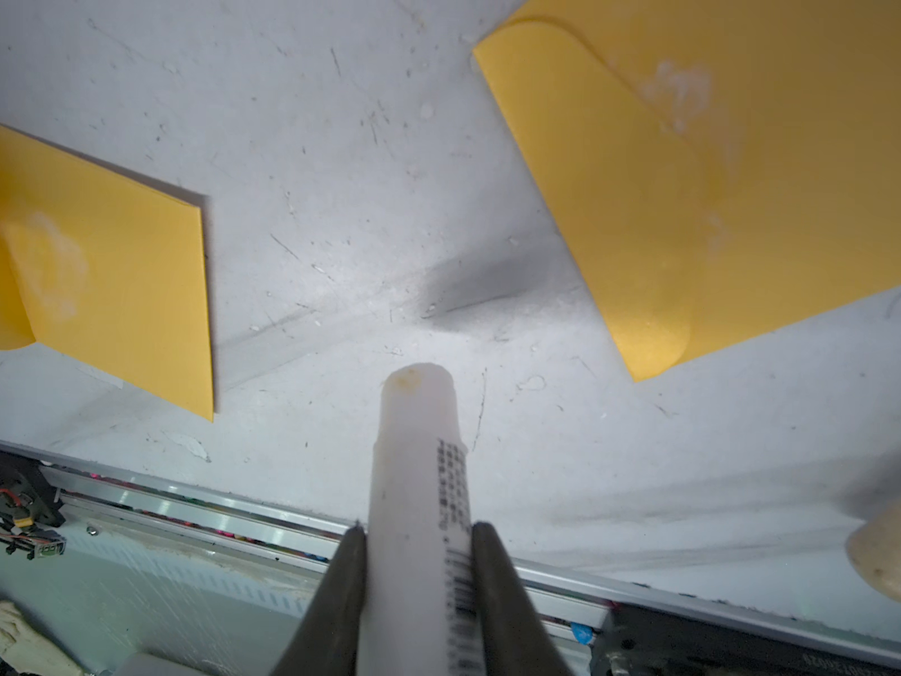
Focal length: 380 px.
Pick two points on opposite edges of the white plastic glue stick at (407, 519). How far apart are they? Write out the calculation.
Physical size: about 2.2 cm
Endpoints: (369, 519), (470, 519)
Apparent size = 470 - 369 = 101 px
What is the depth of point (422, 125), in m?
0.112
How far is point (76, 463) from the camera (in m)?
0.270
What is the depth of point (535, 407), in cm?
15.2
